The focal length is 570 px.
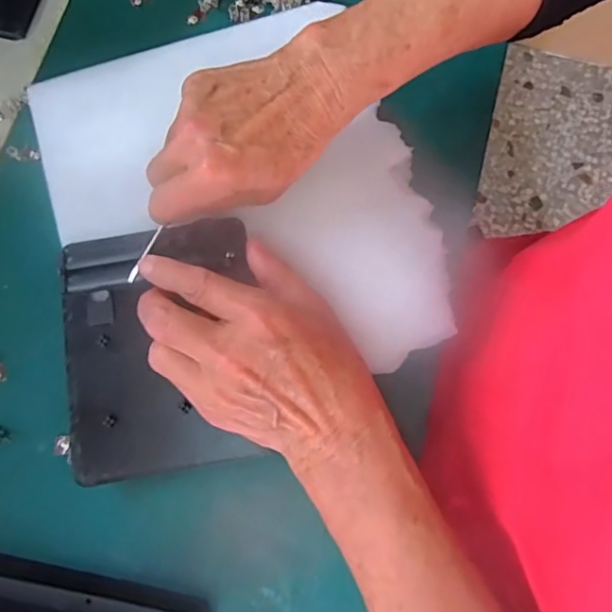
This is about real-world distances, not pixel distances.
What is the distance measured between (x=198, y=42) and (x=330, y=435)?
256 millimetres

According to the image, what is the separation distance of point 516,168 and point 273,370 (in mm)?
983

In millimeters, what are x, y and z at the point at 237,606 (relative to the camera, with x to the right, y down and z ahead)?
(-38, 156, 334)

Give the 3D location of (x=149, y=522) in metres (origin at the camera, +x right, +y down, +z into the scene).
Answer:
(-0.086, 0.114, 0.328)

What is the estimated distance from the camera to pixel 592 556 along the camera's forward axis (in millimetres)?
247

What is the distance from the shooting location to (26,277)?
0.346 meters

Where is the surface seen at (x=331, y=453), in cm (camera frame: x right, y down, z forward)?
(1.1, 6.9, 29.4)

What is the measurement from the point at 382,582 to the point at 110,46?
34.6 cm

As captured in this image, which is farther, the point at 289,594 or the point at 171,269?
the point at 289,594

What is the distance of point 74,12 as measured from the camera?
0.359 meters

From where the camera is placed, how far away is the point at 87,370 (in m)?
0.327

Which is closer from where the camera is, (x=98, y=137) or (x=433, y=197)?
(x=98, y=137)

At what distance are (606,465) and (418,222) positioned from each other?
158mm

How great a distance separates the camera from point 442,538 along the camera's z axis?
11.32 inches

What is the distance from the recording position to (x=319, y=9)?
35.8 cm

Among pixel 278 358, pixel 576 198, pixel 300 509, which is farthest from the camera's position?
pixel 576 198

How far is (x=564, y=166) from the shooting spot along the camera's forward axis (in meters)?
1.125

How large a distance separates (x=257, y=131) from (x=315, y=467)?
170 millimetres

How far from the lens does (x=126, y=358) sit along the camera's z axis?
0.329 meters

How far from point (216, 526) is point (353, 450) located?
9.5cm

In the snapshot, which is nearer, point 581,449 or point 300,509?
point 581,449

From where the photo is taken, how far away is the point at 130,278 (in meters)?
0.314

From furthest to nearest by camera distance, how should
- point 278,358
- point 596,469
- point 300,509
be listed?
point 300,509 > point 278,358 > point 596,469
